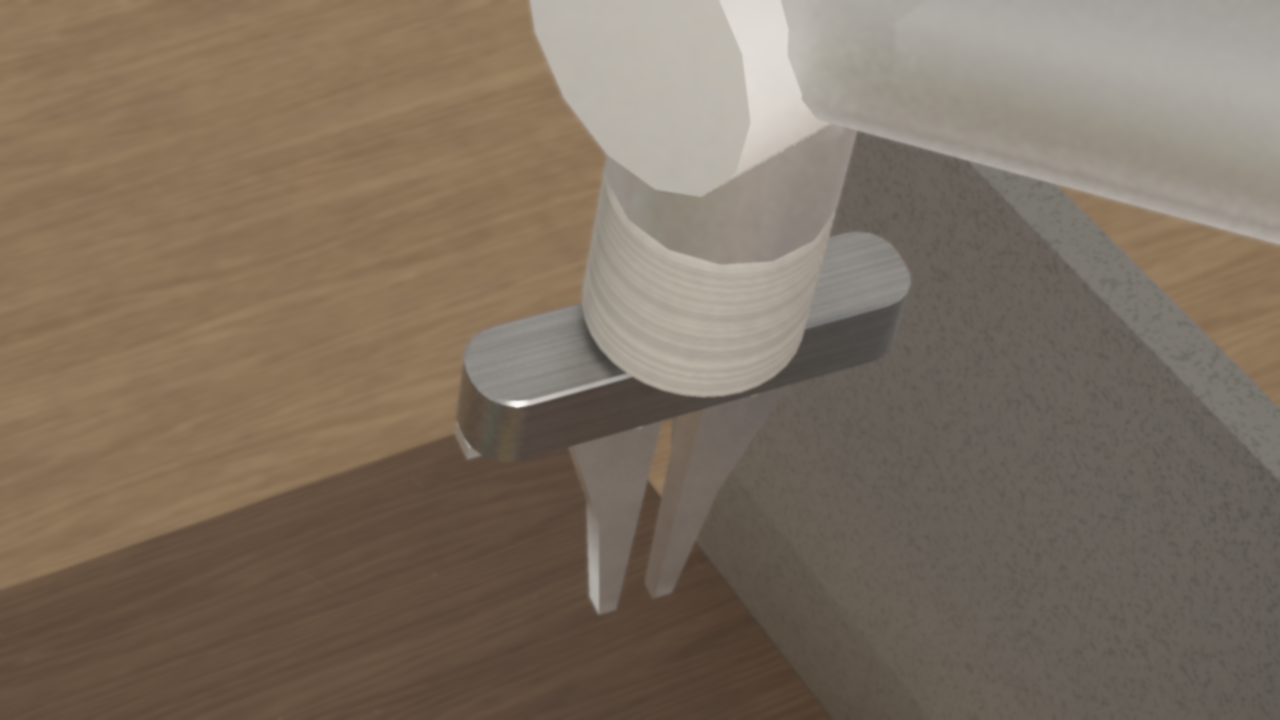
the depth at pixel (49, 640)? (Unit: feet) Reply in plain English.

Its depth is about 4.2 feet.

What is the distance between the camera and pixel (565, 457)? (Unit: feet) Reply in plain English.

The camera is 4.5 feet from pixel (565, 457).

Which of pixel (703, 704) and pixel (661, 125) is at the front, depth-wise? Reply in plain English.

It looks like pixel (661, 125) is nearer.

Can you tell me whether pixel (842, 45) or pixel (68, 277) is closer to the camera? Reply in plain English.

The closer one is pixel (842, 45).

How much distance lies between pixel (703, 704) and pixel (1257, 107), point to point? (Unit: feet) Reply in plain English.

The distance is about 2.2 feet.

